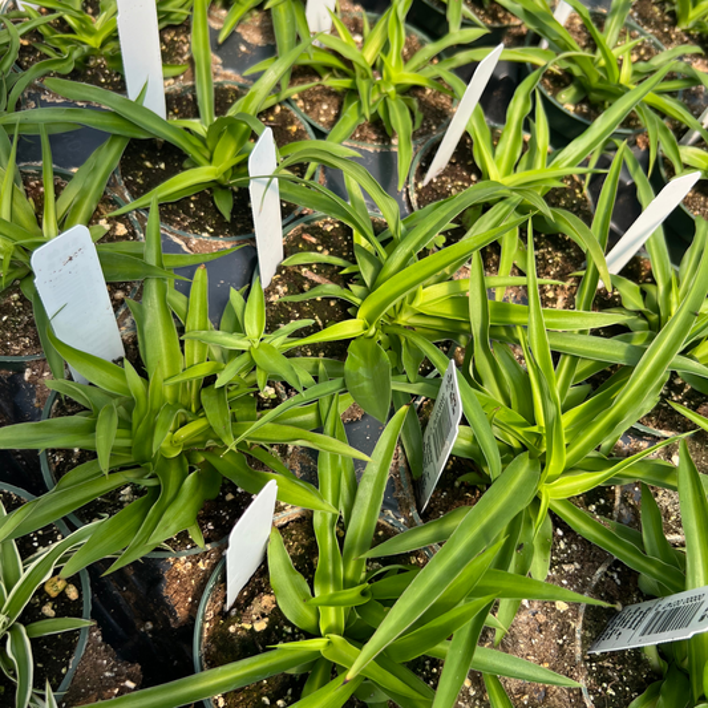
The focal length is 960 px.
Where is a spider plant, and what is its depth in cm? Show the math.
Location: (432, 276)
Opposite edges: (304, 340), (655, 77)
Apparent size = sqrt((655 - 304)^2 + (340 - 77)^2) = 439 px
True size: about 21.7 cm
Distance = focal length * true size / apparent size = 960 * 21.7 / 439 = 47.5 cm
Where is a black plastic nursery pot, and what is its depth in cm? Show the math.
Location: (172, 158)
Opposite edges: (126, 203), (302, 116)
Apparent size = sqrt((302 - 126)^2 + (203 - 116)^2) = 196 px
True size: about 11.1 cm
Distance = focal length * true size / apparent size = 960 * 11.1 / 196 = 54.4 cm
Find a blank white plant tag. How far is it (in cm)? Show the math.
Location: (266, 207)
Opposite edges: (263, 130), (268, 284)
Apparent size = sqrt((268 - 263)^2 + (284 - 130)^2) = 154 px
True size: about 7.5 cm
Distance = focal length * true size / apparent size = 960 * 7.5 / 154 = 46.8 cm
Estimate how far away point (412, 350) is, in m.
0.48
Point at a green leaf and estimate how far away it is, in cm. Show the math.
Location: (457, 551)
Opposite edges: (351, 676), (537, 461)
Apparent size = sqrt((537 - 351)^2 + (676 - 461)^2) = 284 px
True size: about 11.4 cm
Distance = focal length * true size / apparent size = 960 * 11.4 / 284 = 38.5 cm
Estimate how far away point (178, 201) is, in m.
0.54
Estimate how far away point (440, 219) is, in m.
0.46
